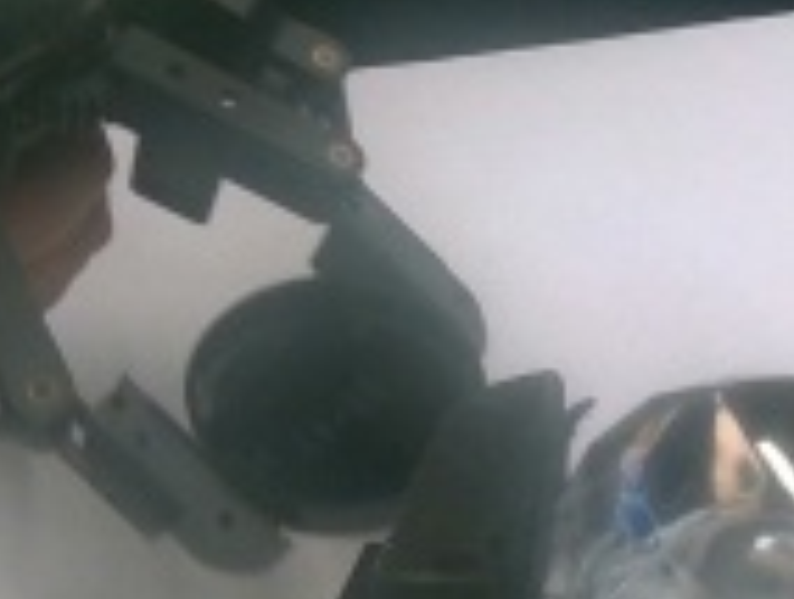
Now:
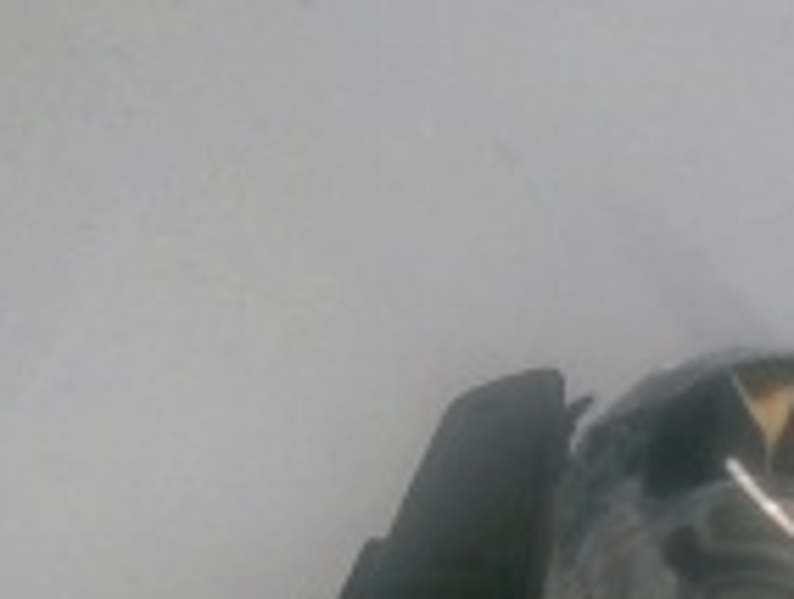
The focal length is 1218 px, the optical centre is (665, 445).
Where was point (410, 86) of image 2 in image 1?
[752, 346]
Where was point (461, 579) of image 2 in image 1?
on the gripper
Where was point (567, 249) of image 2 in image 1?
out of view
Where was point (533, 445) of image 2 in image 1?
on the gripper
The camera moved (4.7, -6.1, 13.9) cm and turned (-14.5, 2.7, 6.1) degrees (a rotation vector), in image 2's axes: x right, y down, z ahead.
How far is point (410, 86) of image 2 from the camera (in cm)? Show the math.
In image 1: (752, 346)
Lens distortion: small
With the camera's turn undone = (752, 346) rotated by (14.5, -2.7, -6.1) degrees = (669, 17)
Shift in x = 669 - 410 = 259 px
Pixels from centre = 669 - 665 = 4 px
Depth = (focal length * move right - pixels from centre * move ahead) / shift = (1218 * 4.7 - 4 * 13.9) / 259 = (5724.6 - 55.6) / 259 = 5669 / 259 = 21.9 cm
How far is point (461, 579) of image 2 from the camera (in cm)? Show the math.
In image 1: it moves with the camera, so can't triangulate
Estimated depth: about 7.8 cm
